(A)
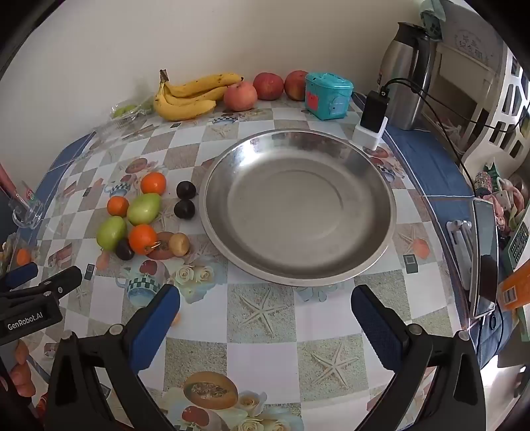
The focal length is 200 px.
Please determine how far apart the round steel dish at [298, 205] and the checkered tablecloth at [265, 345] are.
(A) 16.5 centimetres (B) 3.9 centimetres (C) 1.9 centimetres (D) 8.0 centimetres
A
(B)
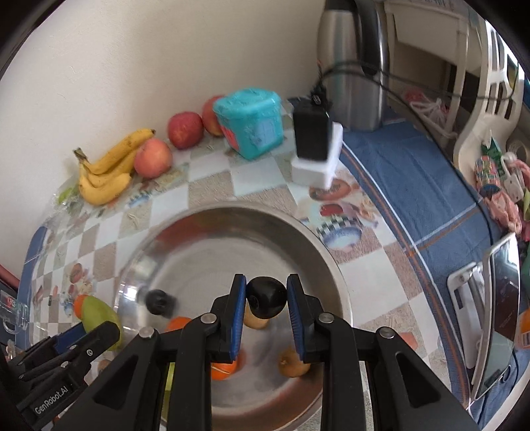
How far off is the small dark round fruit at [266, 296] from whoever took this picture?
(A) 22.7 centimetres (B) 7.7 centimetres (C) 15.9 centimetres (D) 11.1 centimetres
D
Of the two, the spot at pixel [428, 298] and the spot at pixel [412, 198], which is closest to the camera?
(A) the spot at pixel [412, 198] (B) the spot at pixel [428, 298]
B
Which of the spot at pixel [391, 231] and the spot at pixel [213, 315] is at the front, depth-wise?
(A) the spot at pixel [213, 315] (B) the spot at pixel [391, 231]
A
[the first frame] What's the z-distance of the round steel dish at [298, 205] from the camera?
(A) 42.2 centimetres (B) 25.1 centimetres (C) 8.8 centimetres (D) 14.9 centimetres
B
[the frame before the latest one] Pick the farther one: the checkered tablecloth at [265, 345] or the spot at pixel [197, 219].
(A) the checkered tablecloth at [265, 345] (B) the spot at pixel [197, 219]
B
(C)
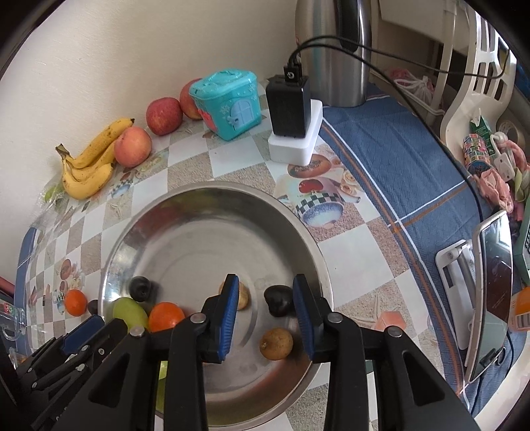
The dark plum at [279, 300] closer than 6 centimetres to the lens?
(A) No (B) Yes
A
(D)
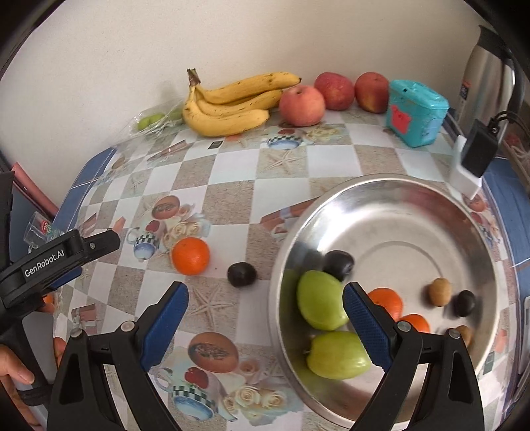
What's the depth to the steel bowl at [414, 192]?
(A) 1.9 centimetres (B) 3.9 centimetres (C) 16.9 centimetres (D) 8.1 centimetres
C
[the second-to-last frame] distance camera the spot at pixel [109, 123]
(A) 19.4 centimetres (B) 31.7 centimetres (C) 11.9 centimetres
B
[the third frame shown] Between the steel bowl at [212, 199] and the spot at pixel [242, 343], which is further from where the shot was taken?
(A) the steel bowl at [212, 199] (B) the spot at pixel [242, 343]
A
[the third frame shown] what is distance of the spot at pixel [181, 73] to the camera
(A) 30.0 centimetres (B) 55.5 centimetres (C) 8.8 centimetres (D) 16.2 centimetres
A
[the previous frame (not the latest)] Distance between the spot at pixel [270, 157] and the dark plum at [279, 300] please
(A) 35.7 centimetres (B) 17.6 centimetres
B
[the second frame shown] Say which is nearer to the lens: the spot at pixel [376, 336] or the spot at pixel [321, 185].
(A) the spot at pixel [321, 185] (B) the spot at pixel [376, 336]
B
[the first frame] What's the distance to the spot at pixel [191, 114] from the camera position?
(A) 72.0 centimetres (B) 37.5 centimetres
B
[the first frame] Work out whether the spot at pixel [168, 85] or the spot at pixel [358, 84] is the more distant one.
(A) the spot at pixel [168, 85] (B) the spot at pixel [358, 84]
B
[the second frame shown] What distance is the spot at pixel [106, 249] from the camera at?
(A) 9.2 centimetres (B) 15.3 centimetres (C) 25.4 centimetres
C
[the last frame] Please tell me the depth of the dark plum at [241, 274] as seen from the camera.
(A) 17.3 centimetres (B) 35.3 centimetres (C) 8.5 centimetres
A
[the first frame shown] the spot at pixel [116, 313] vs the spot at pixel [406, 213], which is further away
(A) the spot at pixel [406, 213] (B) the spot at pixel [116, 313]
A
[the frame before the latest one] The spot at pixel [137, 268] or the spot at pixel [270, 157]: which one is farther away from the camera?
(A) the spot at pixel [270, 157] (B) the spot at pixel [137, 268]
A
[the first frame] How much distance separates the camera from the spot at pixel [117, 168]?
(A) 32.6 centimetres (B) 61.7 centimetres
A
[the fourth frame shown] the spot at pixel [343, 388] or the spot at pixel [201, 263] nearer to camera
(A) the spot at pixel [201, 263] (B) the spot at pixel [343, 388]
B
